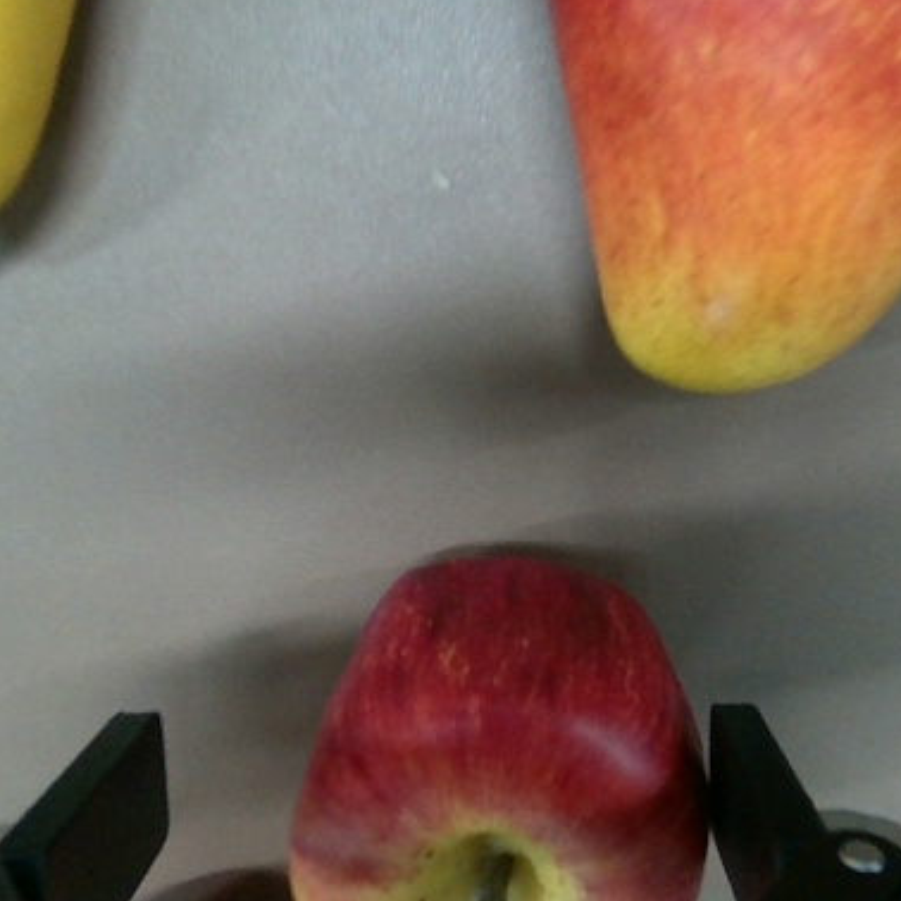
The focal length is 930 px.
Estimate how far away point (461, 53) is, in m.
0.167
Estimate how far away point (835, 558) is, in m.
0.187
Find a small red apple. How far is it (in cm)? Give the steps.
Location: (506, 780)
Edges: (315, 746), (699, 746)
Span in the image = 699 - 315 = 384 px
Physical span ≈ 5.7 cm
Depth = focal length · physical span / span in the image = 930 · 5.7 / 384 = 13.8 cm
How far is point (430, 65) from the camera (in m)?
0.168
